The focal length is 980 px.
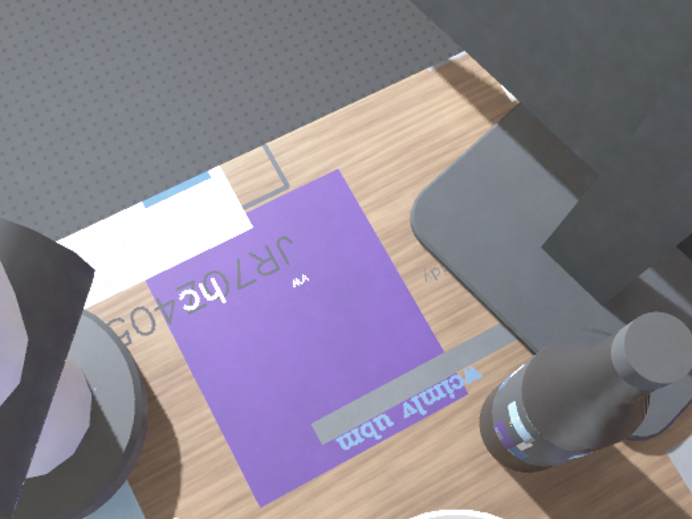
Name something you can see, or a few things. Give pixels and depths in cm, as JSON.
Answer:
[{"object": "bottle", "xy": [583, 392], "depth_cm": 45.3}]

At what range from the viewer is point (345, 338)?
2.070 feet

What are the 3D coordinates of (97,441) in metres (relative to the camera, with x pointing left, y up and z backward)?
(0.145, -0.106, -0.567)

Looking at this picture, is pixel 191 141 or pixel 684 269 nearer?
pixel 684 269

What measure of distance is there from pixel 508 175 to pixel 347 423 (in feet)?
0.65

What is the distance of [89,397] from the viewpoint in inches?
22.37

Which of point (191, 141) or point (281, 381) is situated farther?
point (191, 141)

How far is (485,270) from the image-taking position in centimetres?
64.0

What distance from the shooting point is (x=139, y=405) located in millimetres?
577

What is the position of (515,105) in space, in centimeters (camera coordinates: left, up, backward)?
(-11.9, 10.9, -68.9)

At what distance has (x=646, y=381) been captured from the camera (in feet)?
1.31

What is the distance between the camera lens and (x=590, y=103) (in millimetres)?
538

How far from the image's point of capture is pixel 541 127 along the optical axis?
0.67 metres

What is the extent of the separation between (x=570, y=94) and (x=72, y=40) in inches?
45.93

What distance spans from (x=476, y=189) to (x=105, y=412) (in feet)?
0.92

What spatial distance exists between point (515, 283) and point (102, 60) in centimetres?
107.2

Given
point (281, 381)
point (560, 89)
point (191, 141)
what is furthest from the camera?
point (191, 141)

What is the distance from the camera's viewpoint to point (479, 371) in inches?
24.80
